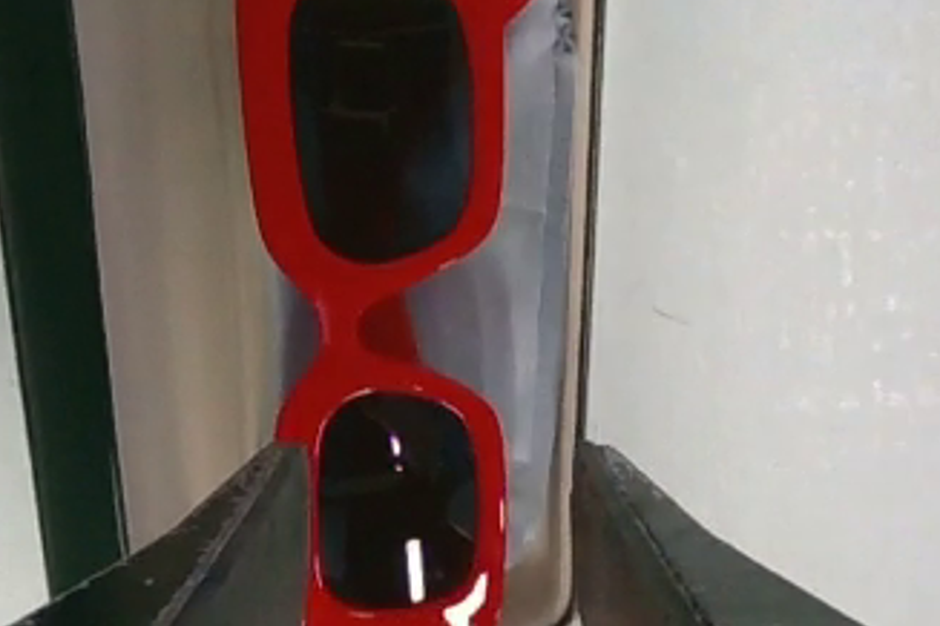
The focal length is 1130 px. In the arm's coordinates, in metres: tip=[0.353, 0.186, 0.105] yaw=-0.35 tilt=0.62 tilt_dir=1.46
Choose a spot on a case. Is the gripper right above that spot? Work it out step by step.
Case: pixel (142, 288)
Spot straight below the gripper: (513, 301)
Offset right in the image ≈ -0.048 m
Offset up in the image ≈ 0.019 m
Image right, in the arm's axes = (cos(yaw), sin(yaw)) = (cos(-0.35), sin(-0.35)) = (0.939, -0.343)
Image up, in the arm's axes = (-sin(yaw), cos(yaw)) = (0.343, 0.939)
Move = offset right * image right + offset up * image up = -0.048 * (0.939, -0.343) + 0.019 * (0.343, 0.939) = (-0.039, 0.034) m
Target = tip + move = (0.353, 0.186) + (-0.039, 0.034) = (0.314, 0.220) m
Length of the move = sqrt((-0.039)^2 + 0.034^2) = 0.052 m
Lined up (within 0.02 m)? 0.052 >= 0.02, so no
